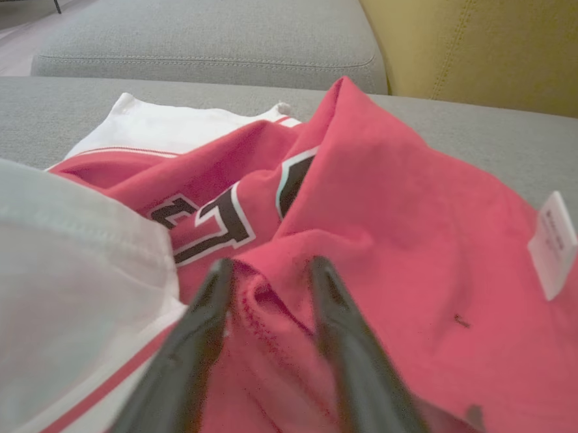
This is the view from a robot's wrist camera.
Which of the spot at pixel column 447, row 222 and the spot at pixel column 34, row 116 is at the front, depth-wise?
The spot at pixel column 447, row 222.

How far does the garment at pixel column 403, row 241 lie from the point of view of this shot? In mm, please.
131 mm.

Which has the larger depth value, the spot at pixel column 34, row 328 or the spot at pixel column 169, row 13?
The spot at pixel column 169, row 13.

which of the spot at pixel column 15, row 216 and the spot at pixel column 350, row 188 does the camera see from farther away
The spot at pixel column 350, row 188.

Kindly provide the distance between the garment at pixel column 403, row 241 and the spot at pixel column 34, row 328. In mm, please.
127 mm.

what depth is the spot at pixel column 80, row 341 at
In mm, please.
87 mm.

